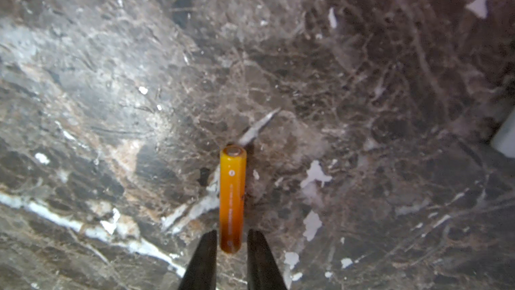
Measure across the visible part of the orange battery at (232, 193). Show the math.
True size ≈ 4.5 cm
Opposite edges: (231, 253), (233, 145)
Size in pixels = sqrt((233 - 231)^2 + (253 - 145)^2) = 108 px
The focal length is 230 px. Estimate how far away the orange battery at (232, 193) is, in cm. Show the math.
Distance from the camera = focal length * true size / size in pixels = 230 * 4.5 / 108 = 9.6 cm
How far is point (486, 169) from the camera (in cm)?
9.8
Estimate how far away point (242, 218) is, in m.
0.096
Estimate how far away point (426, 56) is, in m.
0.084
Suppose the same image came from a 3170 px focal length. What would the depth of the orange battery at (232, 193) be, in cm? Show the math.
Distance from the camera = focal length * true size / size in pixels = 3170 * 4.5 / 108 = 132.1 cm
